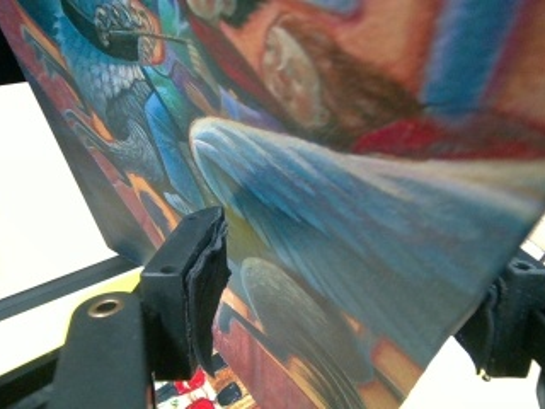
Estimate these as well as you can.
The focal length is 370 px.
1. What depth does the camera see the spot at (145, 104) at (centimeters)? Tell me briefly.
The distance from the camera to the spot at (145, 104) is 11.4 centimeters.
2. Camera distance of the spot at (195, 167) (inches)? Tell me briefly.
The range from the camera to the spot at (195, 167) is 4.3 inches.
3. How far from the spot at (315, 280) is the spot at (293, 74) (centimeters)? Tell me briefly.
Straight-line distance, the spot at (293, 74) to the spot at (315, 280): 4.6 centimeters.
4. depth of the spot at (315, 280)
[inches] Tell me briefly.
From the lens, the spot at (315, 280) is about 3.4 inches away.
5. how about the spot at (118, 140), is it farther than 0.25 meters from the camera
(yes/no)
no
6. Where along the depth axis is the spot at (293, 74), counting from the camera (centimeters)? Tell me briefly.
The z-distance from the camera to the spot at (293, 74) is 6.7 centimeters.
